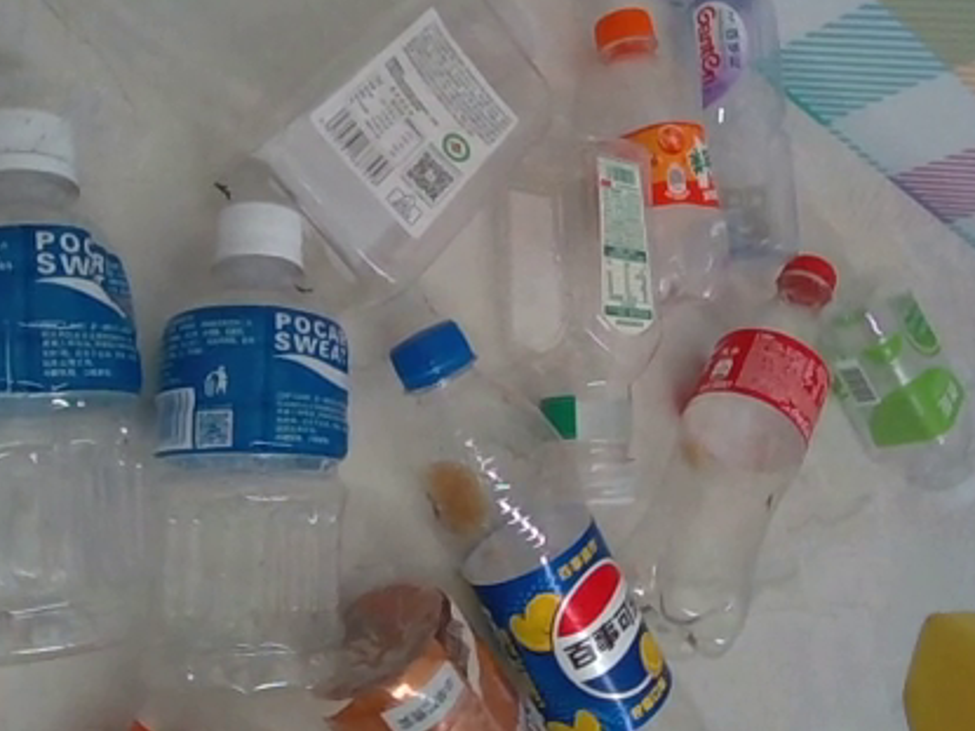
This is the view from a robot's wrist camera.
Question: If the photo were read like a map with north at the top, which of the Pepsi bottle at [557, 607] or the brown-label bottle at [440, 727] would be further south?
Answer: The brown-label bottle.

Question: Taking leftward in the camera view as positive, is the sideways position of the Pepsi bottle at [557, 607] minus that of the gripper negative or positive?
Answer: Negative.

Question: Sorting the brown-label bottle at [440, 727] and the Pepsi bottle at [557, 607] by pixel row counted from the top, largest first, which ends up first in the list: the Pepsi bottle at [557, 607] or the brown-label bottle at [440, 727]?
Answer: The brown-label bottle.

